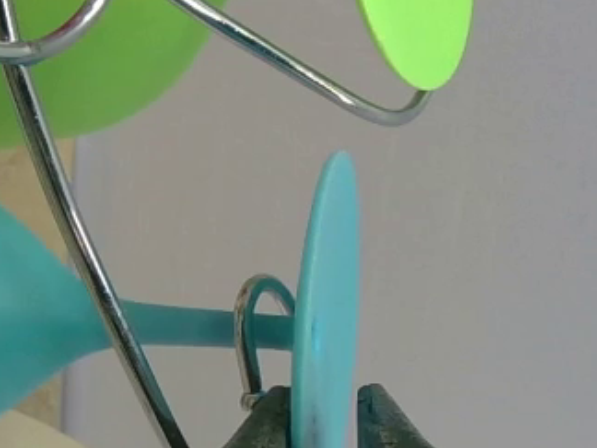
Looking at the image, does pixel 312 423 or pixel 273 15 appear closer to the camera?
pixel 312 423

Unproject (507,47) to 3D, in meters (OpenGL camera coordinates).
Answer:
(0.121, 0.101, -0.427)

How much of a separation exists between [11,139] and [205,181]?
0.28m

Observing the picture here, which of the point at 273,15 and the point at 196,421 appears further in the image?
the point at 196,421

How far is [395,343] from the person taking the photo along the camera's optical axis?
46.0 centimetres

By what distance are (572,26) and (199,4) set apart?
331 mm

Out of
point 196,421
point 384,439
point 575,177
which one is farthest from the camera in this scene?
point 196,421

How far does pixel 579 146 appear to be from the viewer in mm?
410

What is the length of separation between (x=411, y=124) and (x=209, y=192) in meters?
0.15

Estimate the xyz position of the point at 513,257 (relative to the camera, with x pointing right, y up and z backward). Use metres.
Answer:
(0.128, -0.020, -0.427)

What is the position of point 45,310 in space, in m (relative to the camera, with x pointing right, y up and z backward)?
(-0.056, -0.019, -0.162)

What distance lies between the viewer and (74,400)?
58.0 centimetres

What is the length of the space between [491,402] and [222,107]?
26.6cm

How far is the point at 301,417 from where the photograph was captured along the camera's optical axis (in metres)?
0.12

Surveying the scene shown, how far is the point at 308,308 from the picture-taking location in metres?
0.13

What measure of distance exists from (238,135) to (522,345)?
0.768 feet

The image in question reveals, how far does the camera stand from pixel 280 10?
49.0cm

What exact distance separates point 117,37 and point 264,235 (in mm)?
308

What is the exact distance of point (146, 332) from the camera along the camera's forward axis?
0.504 feet

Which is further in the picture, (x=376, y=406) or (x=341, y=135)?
(x=341, y=135)

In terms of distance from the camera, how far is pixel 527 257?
0.42m

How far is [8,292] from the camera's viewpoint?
0.16 meters

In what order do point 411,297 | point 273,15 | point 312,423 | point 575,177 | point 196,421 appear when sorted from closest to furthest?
point 312,423, point 575,177, point 411,297, point 273,15, point 196,421
